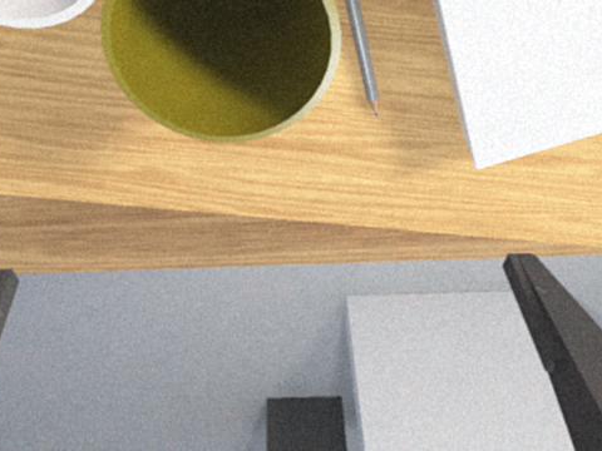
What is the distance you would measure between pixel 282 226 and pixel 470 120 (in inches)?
6.24

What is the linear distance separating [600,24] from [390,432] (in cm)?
145.8

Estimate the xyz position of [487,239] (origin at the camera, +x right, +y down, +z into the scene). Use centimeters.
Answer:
(14.1, 1.1, 42.8)

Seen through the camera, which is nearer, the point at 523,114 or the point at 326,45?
the point at 326,45

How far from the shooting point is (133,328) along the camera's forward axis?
1967mm

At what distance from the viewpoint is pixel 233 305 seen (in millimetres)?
1875

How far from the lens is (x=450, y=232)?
1.374 ft

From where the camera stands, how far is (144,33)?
8.53 inches

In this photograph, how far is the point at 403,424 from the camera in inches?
61.74

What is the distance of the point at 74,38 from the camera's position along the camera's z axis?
0.284m

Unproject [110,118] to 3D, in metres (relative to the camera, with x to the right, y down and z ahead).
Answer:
(-0.114, -0.065, 0.324)

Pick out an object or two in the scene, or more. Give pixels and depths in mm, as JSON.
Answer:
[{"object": "pen", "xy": [363, 51], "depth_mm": 293}]

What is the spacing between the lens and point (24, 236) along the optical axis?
0.400 meters

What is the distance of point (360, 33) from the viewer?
0.285 meters

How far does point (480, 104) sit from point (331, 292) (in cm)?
157.7

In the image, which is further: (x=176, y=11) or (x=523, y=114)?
(x=523, y=114)

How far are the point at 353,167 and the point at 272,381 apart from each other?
2.083 metres
